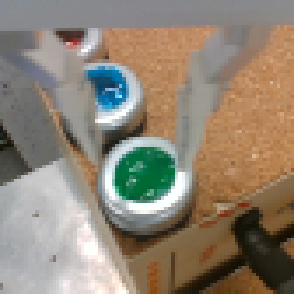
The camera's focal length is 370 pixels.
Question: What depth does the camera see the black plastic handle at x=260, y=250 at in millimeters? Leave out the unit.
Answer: 312

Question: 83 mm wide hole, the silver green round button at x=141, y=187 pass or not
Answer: Yes.

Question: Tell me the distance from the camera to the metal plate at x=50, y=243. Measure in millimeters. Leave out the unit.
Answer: 702

